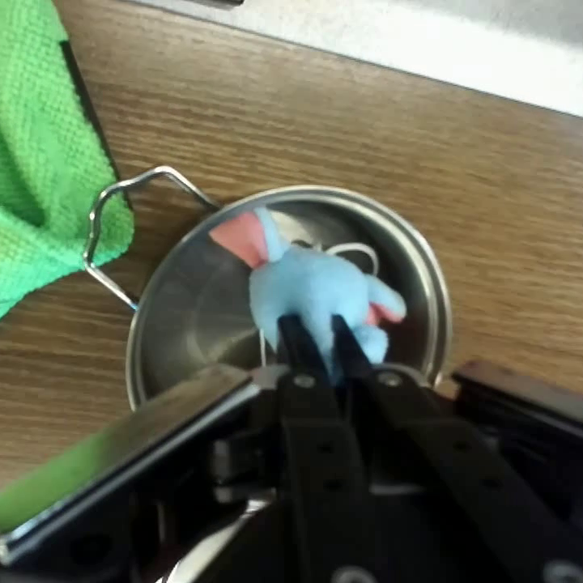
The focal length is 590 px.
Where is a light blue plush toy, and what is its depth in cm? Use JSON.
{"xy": [307, 284], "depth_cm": 17.1}
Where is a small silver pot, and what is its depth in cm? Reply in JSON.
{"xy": [192, 329], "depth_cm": 20.5}
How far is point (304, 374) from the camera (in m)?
0.136
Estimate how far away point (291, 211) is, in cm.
19.6
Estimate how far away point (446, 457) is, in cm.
10.0
